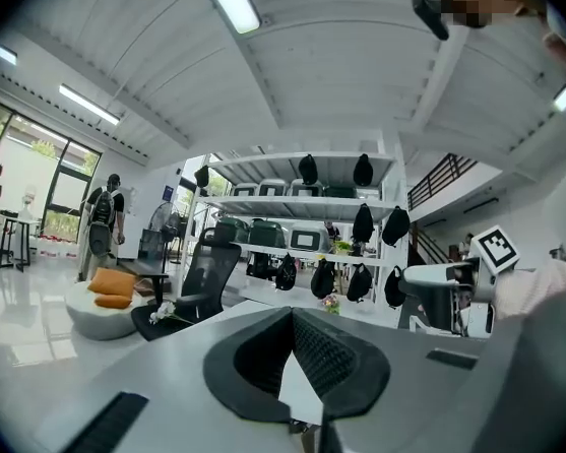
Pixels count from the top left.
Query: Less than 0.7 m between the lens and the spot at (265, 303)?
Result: no
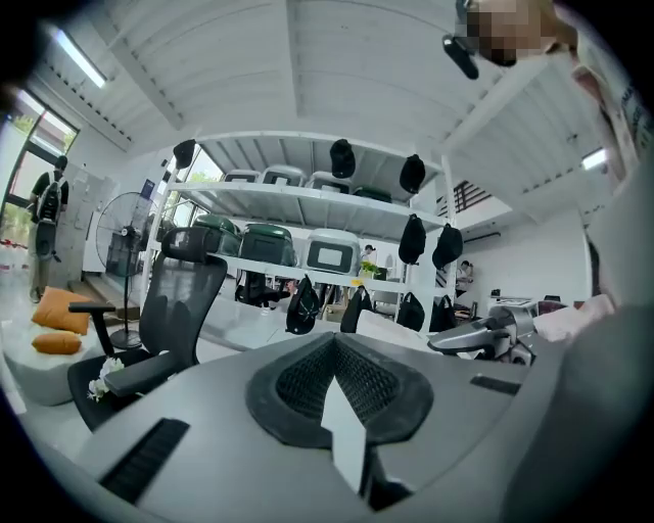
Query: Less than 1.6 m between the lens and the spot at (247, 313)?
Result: yes
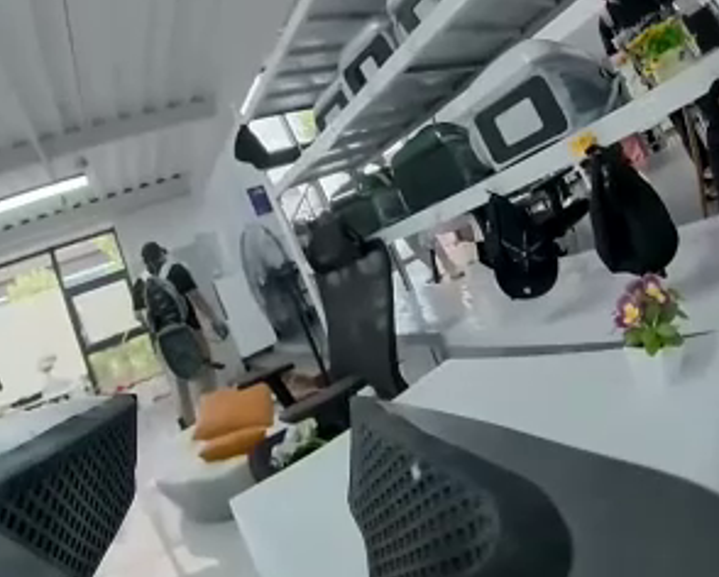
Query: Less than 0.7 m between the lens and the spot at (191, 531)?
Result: no
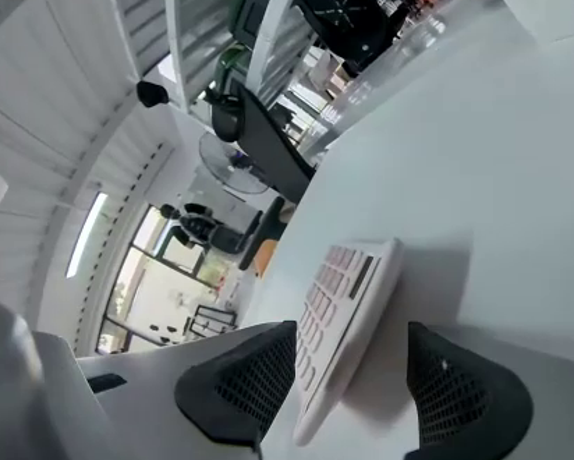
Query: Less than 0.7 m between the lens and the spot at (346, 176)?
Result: yes
